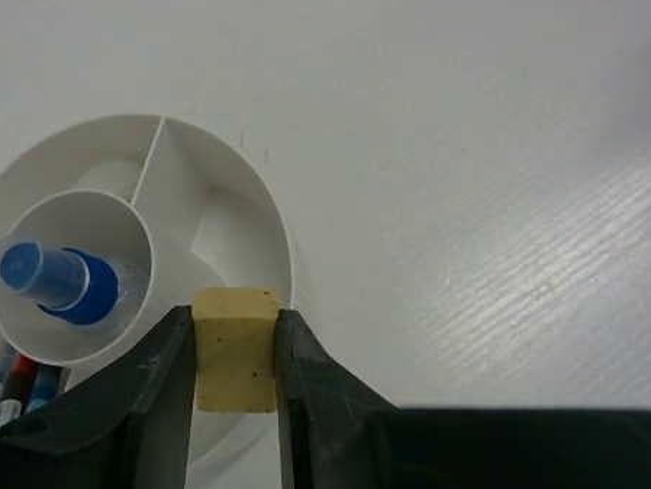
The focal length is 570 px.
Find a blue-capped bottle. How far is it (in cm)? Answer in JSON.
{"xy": [55, 283], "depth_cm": 15.4}
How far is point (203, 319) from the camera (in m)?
0.135
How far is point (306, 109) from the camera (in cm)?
31.5
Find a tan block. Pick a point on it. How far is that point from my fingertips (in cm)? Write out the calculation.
Where the fingertips would meet: pixel (233, 322), depth ≈ 14.9 cm
Tan block: pixel (237, 366), depth ≈ 13.7 cm
Ahead = object depth - fingertip depth = 13.7 - 14.9 = -1.2 cm
Right of the fingertips ≈ 0.1 cm
Down from the fingertips ≈ 0.9 cm
Straight-line distance = √(ahead² + right² + down²) = √((-1.2)² + 0.1² + 0.9²) = 1.5 cm
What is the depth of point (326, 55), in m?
0.321
